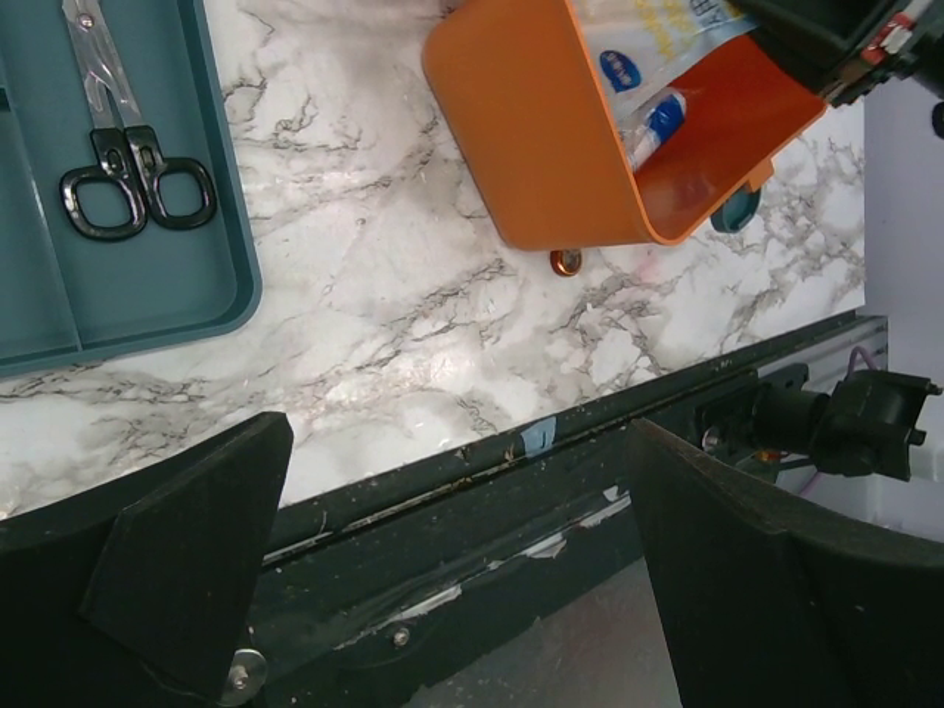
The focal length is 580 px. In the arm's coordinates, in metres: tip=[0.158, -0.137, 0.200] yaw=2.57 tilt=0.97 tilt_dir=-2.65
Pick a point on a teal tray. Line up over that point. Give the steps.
Teal tray: at (80, 298)
Spot straight below the gripper: (255, 376)
Offset right in the image ~ -0.076 m
Offset up in the image ~ 0.039 m
Image right, in the arm's axes = (cos(yaw), sin(yaw)) = (cos(2.57), sin(2.57)) = (-0.841, 0.541)
Image up, in the arm's axes = (-sin(yaw), cos(yaw)) = (-0.541, -0.841)
Move = offset right * image right + offset up * image up = -0.076 * (-0.841, 0.541) + 0.039 * (-0.541, -0.841) = (0.043, -0.074) m
New position = tip + move = (0.158, -0.137) + (0.043, -0.074) = (0.201, -0.211) m
Distance to move = sqrt(0.043**2 + (-0.074)**2) = 0.086 m
Lined up to begin with (within 0.02 m)? 0.086 >= 0.02, so no
